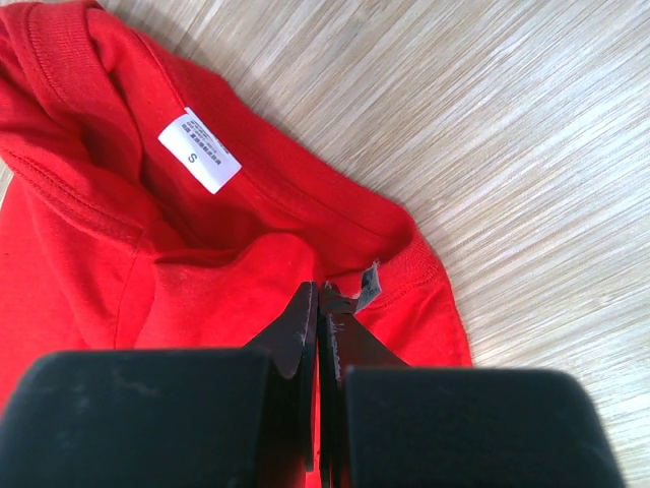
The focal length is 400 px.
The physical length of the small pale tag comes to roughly 25 mm.
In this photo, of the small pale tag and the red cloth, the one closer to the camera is the small pale tag.
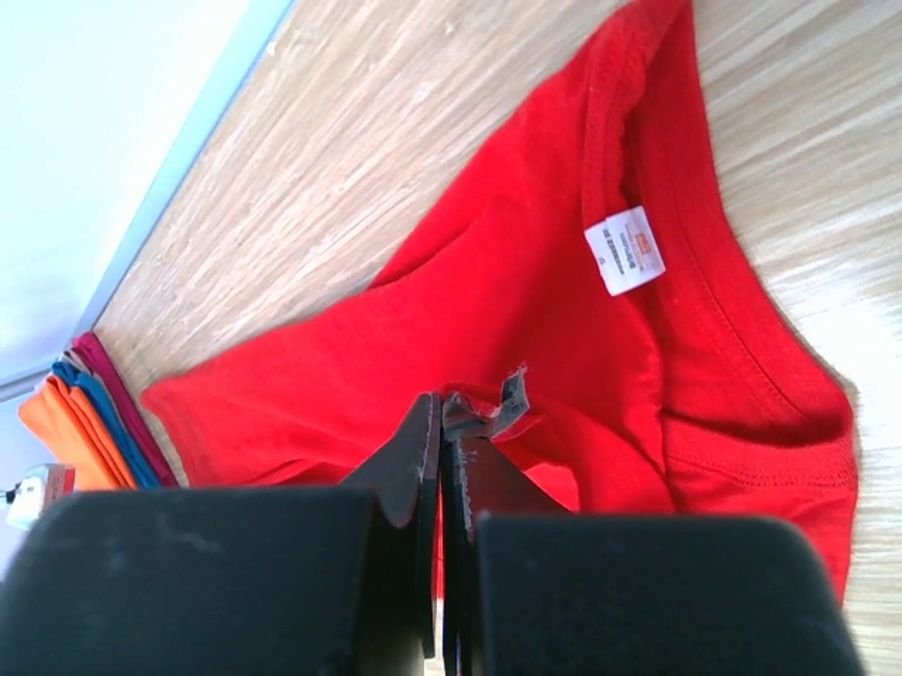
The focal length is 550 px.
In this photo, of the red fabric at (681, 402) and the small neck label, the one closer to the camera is the small neck label.
